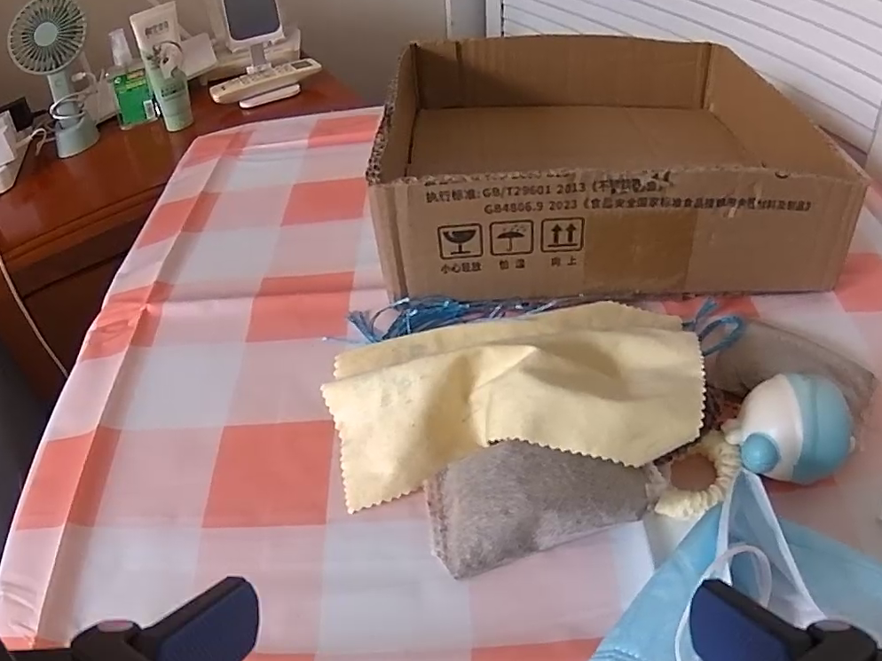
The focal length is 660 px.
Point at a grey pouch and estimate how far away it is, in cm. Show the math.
Location: (528, 515)
Endpoints: (431, 528), (621, 464)
Apparent size = √((621 − 431)² + (528 − 464)²) = 200 px
Actual size ≈ 7.7 cm
Depth = focal length × actual size / apparent size = 660 × 7.7 / 200 = 25.4 cm
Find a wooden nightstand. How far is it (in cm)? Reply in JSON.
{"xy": [66, 205], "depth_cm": 57.1}
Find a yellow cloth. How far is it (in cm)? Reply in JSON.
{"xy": [528, 391], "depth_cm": 25.0}
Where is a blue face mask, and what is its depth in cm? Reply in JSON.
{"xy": [646, 638], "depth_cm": 19.5}
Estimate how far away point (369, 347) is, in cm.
31.3
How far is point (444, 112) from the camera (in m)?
0.476
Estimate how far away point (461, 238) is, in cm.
30.2
